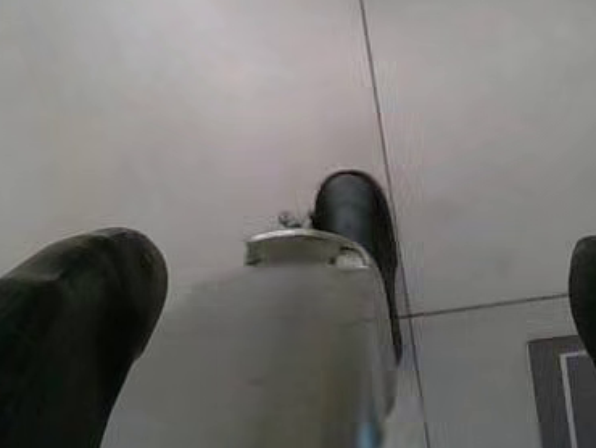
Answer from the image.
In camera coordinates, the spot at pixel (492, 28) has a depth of 57.3 cm.
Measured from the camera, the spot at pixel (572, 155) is 58.5 cm away.
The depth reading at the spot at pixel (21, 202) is 66.2 cm.
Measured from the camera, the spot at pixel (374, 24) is 58.6 cm away.
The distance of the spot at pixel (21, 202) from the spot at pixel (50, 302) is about 64.0 cm.
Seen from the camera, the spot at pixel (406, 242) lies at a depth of 62.0 cm.
